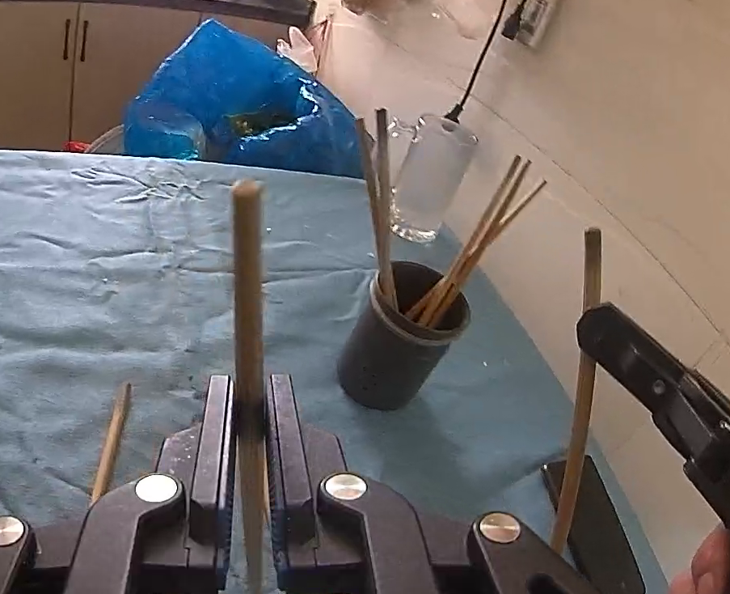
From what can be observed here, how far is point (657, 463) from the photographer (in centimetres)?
52.1

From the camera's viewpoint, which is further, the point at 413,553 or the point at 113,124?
the point at 113,124

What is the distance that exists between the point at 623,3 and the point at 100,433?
2.476ft

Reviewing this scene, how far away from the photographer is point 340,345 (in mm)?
457

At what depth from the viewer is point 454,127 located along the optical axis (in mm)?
619

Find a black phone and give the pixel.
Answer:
[594,529]

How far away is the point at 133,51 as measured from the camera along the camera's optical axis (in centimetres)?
121.3

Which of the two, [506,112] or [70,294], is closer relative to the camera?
[70,294]

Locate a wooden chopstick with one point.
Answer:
[246,286]

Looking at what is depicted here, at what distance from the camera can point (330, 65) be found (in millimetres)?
1271

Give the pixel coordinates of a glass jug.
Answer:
(430, 185)

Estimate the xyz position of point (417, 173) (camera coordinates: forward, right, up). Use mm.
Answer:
(609, 69, 152)

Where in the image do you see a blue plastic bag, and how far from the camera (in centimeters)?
(240,108), 85.8 centimeters

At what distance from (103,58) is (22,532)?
1.516 metres

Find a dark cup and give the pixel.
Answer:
(402, 347)

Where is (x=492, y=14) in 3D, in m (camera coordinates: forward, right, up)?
(0.706, 0.233, 0.448)

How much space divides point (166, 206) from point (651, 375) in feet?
1.634

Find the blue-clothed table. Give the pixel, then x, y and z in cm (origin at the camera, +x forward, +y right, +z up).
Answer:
(12, 352), at (30.4, -26.1, -4.7)

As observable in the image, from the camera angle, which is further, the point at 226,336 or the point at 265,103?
the point at 265,103

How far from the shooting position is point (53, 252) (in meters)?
0.394

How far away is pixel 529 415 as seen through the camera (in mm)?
480

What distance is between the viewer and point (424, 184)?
24.14 inches

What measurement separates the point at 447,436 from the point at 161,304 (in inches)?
10.82
